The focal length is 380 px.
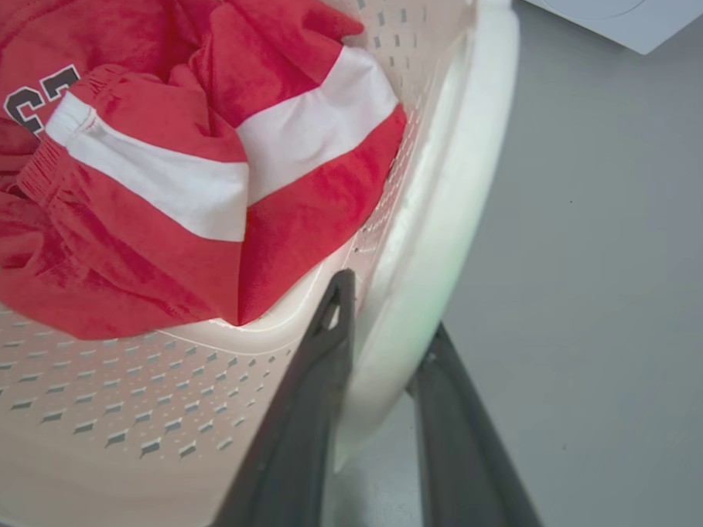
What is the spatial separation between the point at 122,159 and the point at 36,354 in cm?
11.3

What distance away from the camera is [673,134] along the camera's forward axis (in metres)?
0.461

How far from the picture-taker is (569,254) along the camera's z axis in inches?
17.40

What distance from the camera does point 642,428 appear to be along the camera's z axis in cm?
38.4

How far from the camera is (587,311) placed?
43.0 centimetres

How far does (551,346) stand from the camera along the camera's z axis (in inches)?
16.71

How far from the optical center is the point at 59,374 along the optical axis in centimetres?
19.2

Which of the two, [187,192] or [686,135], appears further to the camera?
[686,135]

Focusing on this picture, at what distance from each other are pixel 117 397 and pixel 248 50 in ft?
0.652

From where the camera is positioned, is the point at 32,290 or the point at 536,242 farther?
the point at 536,242

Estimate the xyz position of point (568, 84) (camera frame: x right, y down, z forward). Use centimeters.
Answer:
(27.4, -22.7, 46.1)

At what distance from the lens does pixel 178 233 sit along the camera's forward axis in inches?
7.25

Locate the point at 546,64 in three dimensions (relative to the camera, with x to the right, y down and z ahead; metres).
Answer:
(0.246, -0.253, 0.462)

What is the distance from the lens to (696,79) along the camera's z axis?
46.5 cm

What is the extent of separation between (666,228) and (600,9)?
27.7 cm

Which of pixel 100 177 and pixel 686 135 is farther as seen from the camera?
pixel 686 135

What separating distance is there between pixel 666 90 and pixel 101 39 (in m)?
0.615

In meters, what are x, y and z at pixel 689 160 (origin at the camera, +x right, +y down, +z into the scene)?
(0.437, -0.134, 0.459)

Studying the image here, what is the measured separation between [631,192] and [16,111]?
1.917 ft

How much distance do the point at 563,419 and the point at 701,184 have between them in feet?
1.169

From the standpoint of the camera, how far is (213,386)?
0.210 metres
